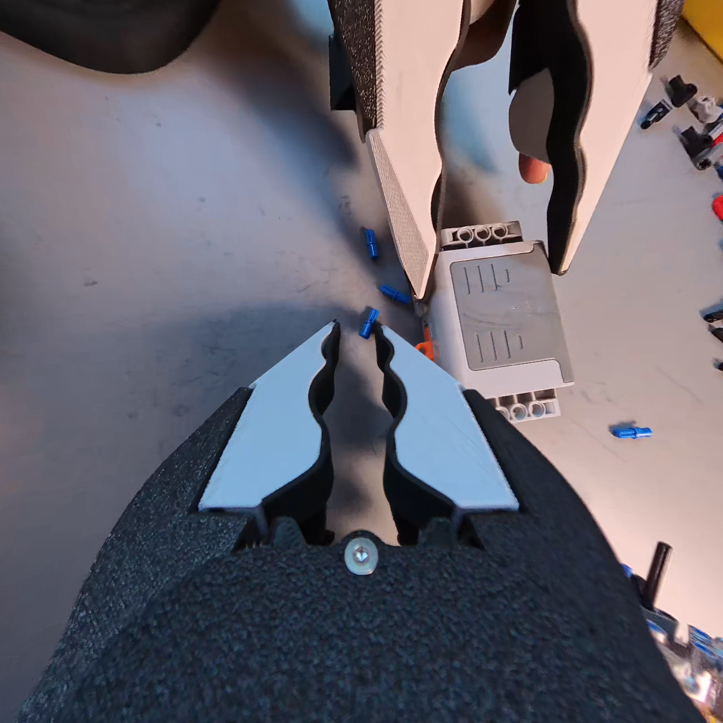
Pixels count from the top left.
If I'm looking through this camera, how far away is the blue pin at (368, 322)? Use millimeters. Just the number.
151
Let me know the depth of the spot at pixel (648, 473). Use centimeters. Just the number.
15.6
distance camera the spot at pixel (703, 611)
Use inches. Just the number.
5.9
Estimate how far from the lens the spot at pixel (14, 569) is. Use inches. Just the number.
5.3
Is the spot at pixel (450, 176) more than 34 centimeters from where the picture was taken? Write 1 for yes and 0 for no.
0
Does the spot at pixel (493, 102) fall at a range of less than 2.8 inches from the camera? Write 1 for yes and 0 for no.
0
